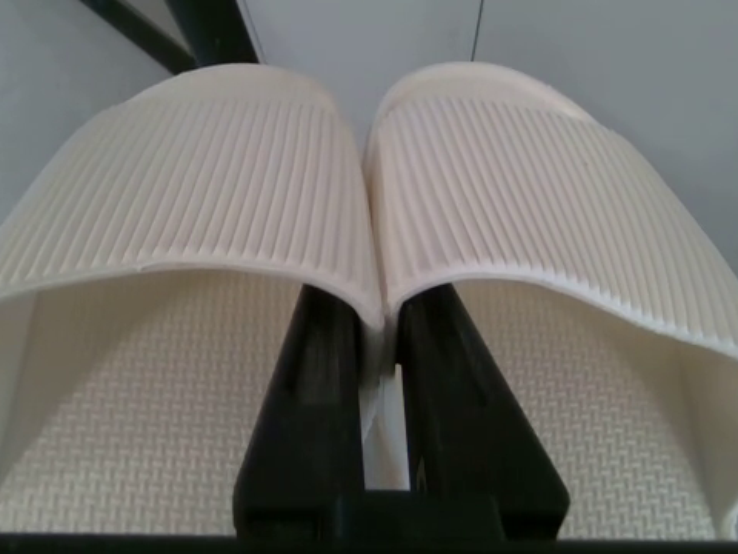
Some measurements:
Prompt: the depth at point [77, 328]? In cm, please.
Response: I'd say 16.5 cm.

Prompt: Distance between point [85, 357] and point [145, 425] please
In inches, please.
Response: About 1.3 in apart.

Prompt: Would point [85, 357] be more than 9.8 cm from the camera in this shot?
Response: Yes

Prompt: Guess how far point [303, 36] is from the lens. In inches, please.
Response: Its depth is about 18.6 in.

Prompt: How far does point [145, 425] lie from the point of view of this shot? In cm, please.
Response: 15.8 cm or so.

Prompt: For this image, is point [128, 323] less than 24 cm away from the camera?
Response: Yes

